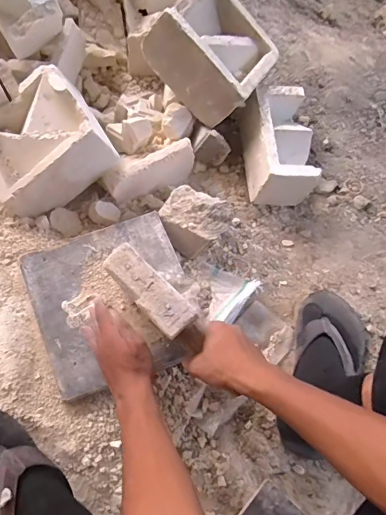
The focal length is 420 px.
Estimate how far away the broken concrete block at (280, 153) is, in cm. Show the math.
Edge pixels: (271, 86), (287, 207)
Actual size ≈ 23.3 cm
Size in pixels = sqrt((287 - 271)^2 + (207 - 86)^2) = 122 px
Distance = focal length * actual size / size in pixels = 420 * 23.3 / 122 = 80.2 cm
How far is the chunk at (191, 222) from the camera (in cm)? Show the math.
Edge pixels: (176, 250), (225, 201)
Actual size ≈ 12.1 cm
Size in pixels = sqrt((225 - 176)^2 + (250 - 201)^2) = 69 px
Distance = focal length * actual size / size in pixels = 420 * 12.1 / 69 = 73.7 cm
